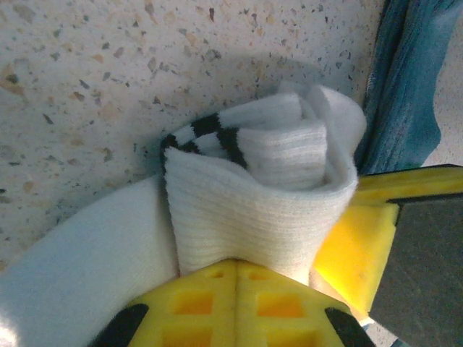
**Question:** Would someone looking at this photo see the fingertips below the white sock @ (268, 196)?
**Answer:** yes

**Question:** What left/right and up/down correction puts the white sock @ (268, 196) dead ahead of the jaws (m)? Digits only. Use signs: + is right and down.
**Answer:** [+0.008, -0.037]

